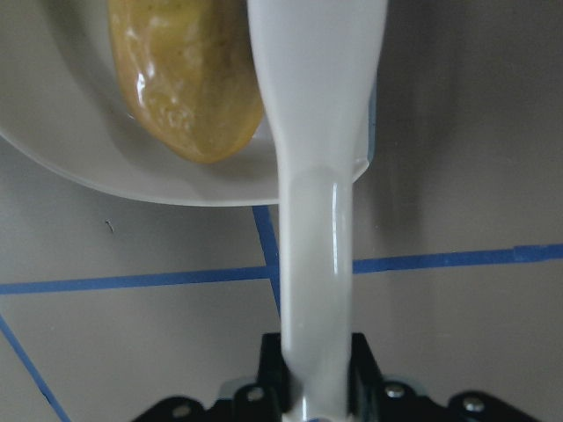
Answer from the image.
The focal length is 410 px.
Prompt: Let me know the depth of point column 135, row 221. (Unit: millimetres) Number only.
Response: 253

Prompt: I need to know: is point column 314, row 317 over 200mm from the camera? Answer yes or no.
Response: no

Prompt: What's the length of the vector from point column 135, row 221 to point column 404, row 65 in millimetres? Number only.
Response: 177

Prompt: Report the depth value at point column 338, row 88. (Unit: millimetres) Number only.
Response: 123

Prompt: Please determine how far apart point column 247, row 330 and point column 410, row 54 are. (Unit: millimetres) Number only.
Response: 200

